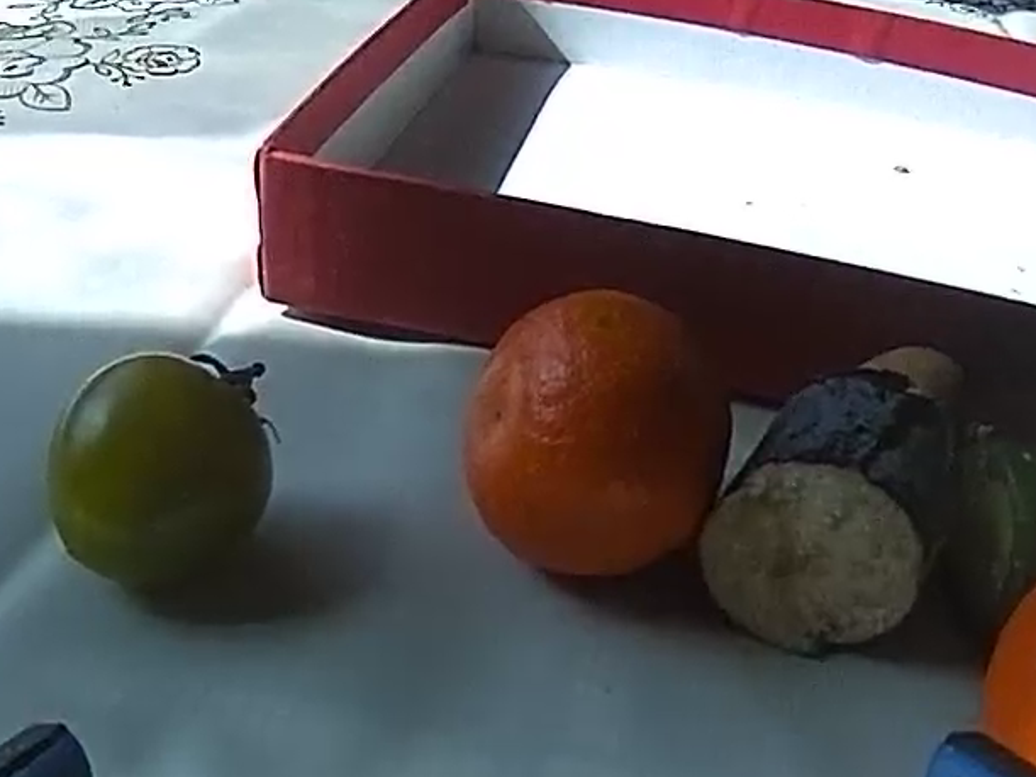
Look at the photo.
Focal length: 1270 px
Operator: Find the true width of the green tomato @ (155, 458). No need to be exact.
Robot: 3 centimeters.
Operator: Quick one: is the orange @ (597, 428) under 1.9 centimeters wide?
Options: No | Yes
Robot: No
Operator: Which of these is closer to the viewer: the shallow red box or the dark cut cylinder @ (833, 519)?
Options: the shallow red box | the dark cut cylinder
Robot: the dark cut cylinder
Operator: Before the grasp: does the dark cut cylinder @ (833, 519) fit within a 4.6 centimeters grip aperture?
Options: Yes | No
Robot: Yes
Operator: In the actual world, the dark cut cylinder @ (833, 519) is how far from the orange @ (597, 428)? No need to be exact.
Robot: 4 centimeters.
